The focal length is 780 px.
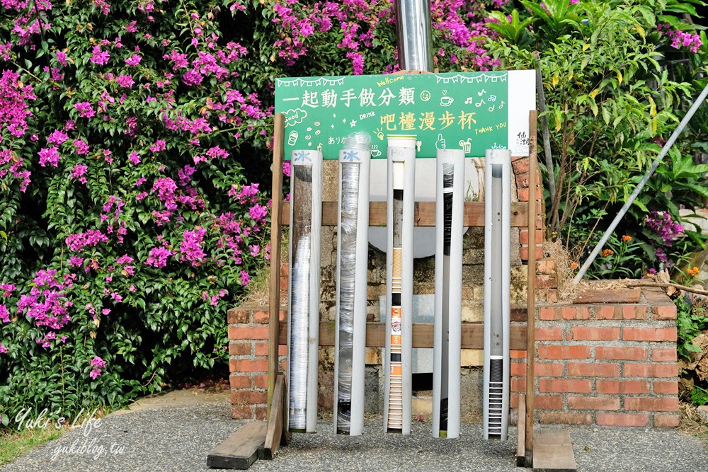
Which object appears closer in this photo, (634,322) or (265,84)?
(634,322)

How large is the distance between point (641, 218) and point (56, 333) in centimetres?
384

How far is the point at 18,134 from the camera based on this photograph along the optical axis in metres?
4.39

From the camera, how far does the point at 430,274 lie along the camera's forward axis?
4.02 metres

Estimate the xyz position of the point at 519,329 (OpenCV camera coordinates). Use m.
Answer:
(0.70, 0.40, 3.32)

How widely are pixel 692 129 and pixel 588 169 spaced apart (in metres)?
1.14

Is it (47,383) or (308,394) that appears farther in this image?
(47,383)

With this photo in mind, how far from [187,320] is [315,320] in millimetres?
1494

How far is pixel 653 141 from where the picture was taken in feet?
18.1

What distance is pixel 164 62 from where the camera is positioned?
492 centimetres

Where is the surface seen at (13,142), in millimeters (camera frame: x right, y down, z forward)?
(-1925, -529, 4406)

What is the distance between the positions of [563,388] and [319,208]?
61.6 inches

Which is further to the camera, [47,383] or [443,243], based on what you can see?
[47,383]

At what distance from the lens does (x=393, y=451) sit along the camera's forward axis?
3.46m

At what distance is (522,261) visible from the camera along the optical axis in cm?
400

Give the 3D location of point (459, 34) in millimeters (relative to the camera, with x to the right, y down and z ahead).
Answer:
(724, -1390, 5363)

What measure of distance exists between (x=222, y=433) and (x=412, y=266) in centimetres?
132

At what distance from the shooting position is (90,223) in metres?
4.61

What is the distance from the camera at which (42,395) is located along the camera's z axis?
4344mm

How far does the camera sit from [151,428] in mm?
3943

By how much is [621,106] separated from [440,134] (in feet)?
5.27
